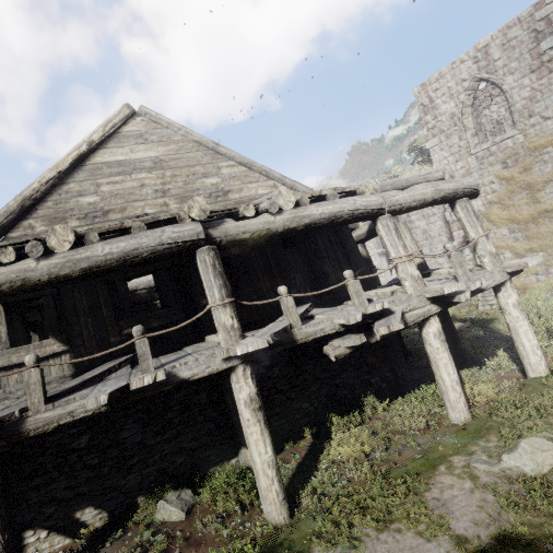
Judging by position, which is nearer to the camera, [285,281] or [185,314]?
[185,314]

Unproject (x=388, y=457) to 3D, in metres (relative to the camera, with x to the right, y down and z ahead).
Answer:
(2.11, 3.46, 6.73)

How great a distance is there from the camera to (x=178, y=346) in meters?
7.58

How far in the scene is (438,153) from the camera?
18957 millimetres

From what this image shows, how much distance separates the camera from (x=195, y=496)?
263 inches

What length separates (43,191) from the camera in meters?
7.57

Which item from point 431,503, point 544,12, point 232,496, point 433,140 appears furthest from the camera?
point 433,140

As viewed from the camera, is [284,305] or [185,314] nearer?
[284,305]

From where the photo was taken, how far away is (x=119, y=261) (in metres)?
5.58

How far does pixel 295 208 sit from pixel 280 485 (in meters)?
5.05

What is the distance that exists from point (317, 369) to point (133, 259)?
5.34 metres

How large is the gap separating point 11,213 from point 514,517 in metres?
10.0

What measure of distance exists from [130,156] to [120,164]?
1.03 feet

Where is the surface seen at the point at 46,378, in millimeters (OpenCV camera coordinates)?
(-4578, 2030, 6579)

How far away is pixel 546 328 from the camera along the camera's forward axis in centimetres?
1115

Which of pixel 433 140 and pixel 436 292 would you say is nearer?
pixel 436 292

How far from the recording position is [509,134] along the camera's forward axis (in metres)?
16.3

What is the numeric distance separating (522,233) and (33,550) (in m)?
20.0

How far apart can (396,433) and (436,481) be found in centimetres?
224

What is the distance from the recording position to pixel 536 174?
52.1ft

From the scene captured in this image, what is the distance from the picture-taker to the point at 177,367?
5.38m

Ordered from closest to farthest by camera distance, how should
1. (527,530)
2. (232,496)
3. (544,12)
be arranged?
(527,530)
(232,496)
(544,12)

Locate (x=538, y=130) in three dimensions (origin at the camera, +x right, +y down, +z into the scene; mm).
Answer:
(10815, -6047, 15542)
